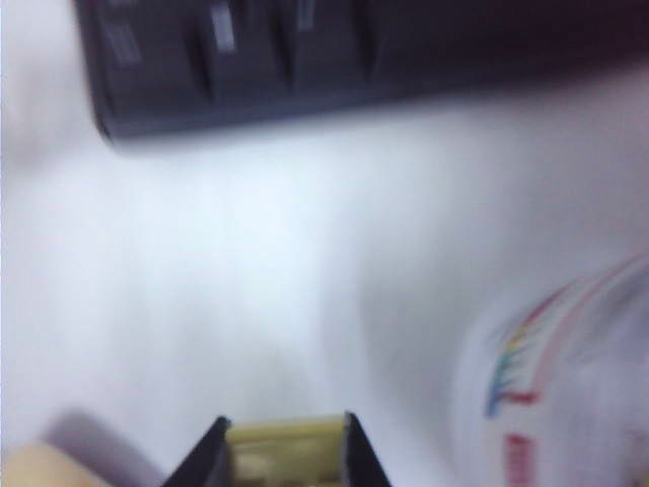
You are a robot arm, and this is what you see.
From this vantage point, how far off is the point at x=101, y=427? Round it. Answer: ~0.13m.
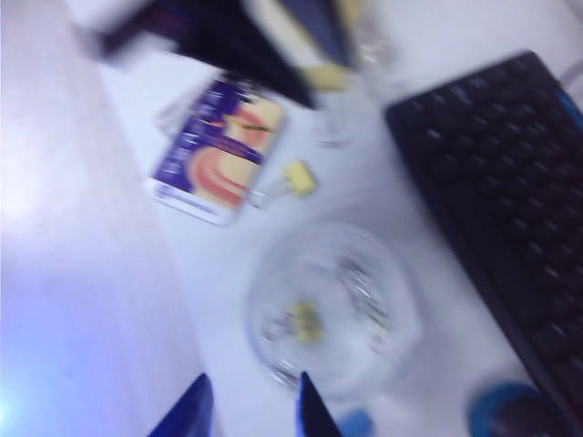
From this vantage point, how far off is the point at x=441, y=137? Round it. Answer: ~0.32m.
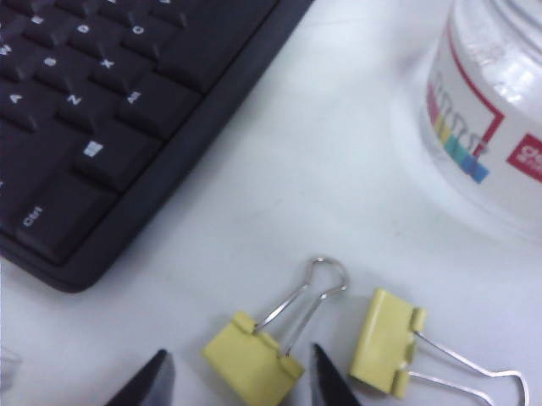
From this vantage point, how far off is the point at x=26, y=30? Round it. Answer: ~0.15m.
